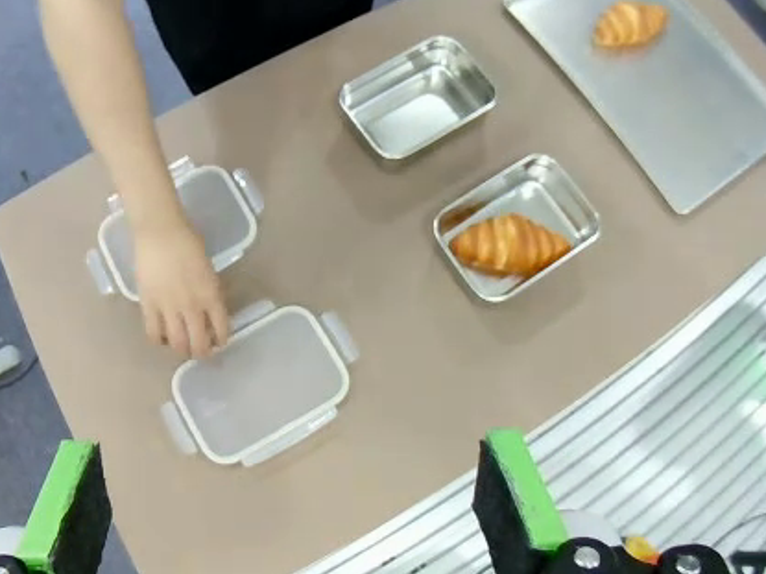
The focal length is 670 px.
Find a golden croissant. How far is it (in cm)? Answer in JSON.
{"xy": [501, 246], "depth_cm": 75.0}
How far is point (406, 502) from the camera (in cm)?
70.6
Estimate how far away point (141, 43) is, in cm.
205.3
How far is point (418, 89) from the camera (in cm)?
87.9
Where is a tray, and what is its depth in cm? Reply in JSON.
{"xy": [696, 119], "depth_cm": 83.6}
